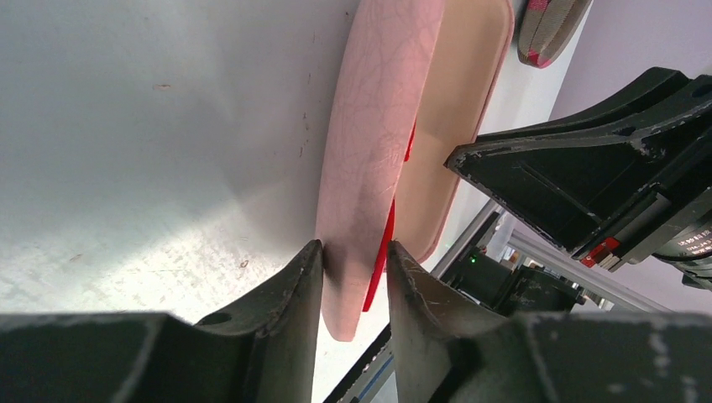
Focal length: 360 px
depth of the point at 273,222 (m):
0.166
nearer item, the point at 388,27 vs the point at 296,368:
point at 296,368
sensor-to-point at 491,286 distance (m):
0.489
